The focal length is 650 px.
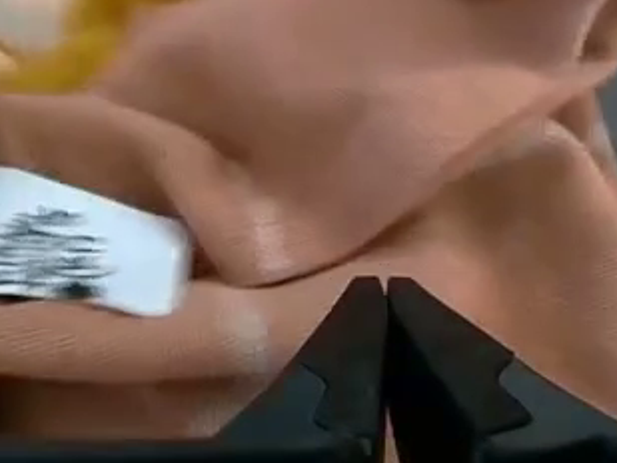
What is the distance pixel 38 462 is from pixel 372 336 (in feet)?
0.168

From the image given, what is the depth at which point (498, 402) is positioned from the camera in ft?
0.217

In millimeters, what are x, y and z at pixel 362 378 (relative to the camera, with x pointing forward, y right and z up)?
(71, 6, -16)

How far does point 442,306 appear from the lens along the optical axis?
3.66 inches

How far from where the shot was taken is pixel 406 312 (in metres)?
0.091

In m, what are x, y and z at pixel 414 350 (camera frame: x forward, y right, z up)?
(0.081, 0.013, -0.015)

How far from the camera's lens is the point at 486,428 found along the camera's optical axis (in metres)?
0.061

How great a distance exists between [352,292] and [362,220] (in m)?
0.037

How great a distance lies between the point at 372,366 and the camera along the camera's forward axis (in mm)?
74

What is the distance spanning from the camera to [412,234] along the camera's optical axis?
140mm

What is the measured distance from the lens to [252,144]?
13.9cm

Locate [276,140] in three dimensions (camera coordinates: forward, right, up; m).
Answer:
(0.138, -0.007, 0.019)

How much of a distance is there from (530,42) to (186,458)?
133 mm

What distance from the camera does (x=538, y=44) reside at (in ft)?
0.468

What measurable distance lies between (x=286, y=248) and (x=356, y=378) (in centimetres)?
6.5

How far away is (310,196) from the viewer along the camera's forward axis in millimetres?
136
